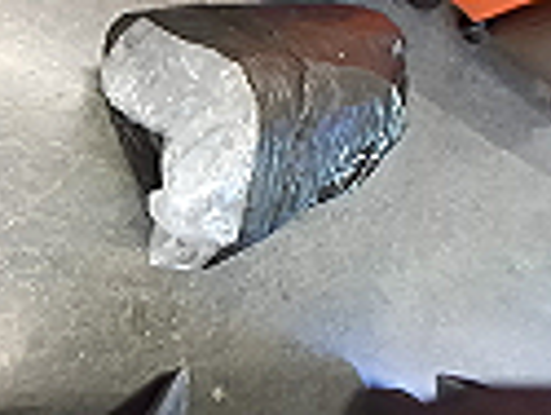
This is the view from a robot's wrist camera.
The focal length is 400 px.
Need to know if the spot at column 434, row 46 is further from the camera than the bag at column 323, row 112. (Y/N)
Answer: Y
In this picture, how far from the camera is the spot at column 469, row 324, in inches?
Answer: about 38 in
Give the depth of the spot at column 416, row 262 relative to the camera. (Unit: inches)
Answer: about 34 in
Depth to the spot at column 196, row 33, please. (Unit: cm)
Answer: about 33 cm
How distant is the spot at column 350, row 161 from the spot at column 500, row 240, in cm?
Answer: about 76 cm
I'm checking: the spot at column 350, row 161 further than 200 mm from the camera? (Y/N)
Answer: Y
